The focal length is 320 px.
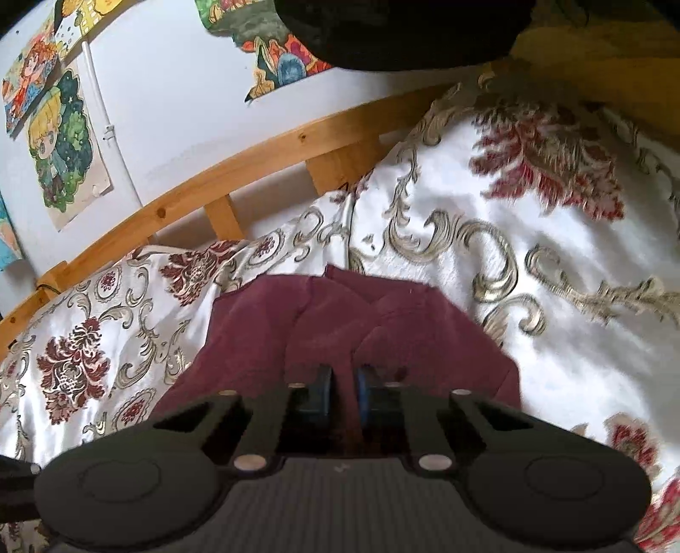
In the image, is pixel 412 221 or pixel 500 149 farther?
pixel 412 221

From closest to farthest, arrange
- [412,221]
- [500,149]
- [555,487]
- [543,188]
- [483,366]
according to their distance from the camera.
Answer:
[555,487], [483,366], [543,188], [500,149], [412,221]

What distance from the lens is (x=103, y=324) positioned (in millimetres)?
418

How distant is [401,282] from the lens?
225 mm

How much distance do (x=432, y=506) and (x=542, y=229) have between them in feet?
0.703

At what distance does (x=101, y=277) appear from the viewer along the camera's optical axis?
467mm

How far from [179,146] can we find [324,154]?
29.5 centimetres

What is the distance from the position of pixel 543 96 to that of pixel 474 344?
29.7cm

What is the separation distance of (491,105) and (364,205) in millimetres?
189

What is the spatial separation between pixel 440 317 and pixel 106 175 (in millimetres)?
710

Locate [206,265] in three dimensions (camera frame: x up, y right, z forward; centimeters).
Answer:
(5.0, -22.3, 47.8)

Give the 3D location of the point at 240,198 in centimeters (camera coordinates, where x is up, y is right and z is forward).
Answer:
(16.5, -17.5, 49.8)

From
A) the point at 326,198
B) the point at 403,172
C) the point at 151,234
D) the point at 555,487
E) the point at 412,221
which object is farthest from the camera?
the point at 151,234

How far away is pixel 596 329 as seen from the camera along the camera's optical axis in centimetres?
13.6

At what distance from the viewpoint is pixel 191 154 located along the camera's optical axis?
50.0 centimetres

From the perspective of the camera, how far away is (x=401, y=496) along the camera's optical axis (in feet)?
0.154

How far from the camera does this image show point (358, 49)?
0.212 meters

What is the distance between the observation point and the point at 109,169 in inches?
19.67

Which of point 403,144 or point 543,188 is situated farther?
point 403,144

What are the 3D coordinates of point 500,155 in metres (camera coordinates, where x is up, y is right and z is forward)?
(0.123, 0.136, 0.232)

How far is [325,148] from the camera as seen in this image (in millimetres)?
441

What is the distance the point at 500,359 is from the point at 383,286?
0.329ft
